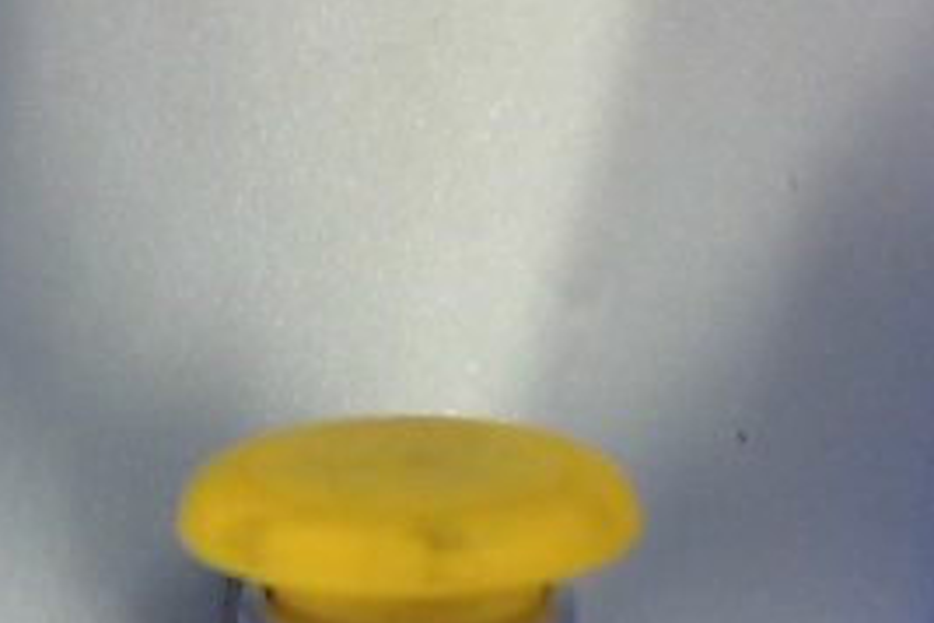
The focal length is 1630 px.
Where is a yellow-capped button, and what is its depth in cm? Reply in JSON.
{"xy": [418, 537], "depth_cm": 15.3}
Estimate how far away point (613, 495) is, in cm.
16.7
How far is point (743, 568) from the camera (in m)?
0.249
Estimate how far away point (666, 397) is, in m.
0.243
